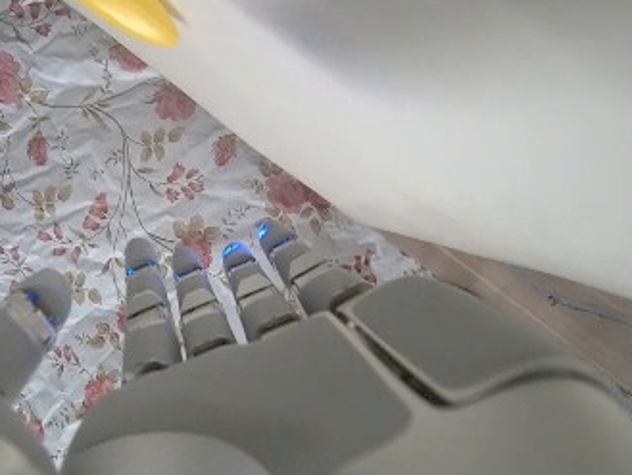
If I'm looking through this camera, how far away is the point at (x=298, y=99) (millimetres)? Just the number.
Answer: 311
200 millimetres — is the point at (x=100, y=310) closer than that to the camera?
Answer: Nope.
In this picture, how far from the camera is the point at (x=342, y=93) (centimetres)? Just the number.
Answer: 25.8
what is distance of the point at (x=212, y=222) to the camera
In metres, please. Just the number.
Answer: 0.602
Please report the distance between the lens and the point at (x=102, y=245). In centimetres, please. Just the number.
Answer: 56.7
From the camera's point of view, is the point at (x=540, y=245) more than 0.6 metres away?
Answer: Nope.
